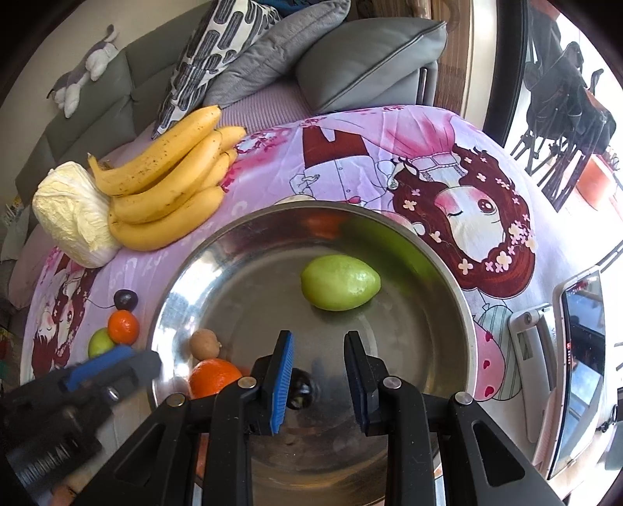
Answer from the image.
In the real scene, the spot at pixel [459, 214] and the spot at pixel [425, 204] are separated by 3.5 cm, point to point.
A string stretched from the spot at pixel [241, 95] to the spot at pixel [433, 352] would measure 58.3 cm.
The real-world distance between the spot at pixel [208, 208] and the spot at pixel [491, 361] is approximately 31.5 cm.
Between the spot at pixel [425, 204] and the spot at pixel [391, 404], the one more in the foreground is the spot at pixel [391, 404].
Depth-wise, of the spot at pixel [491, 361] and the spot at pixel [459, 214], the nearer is the spot at pixel [491, 361].
